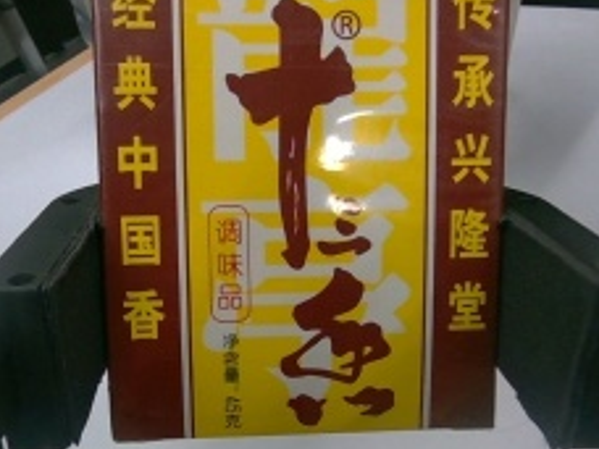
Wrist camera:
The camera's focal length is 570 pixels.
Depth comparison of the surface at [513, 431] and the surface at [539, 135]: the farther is the surface at [539, 135].
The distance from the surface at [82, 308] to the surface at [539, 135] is 29 cm.
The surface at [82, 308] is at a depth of 7 cm.
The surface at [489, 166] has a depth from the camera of 8 cm.
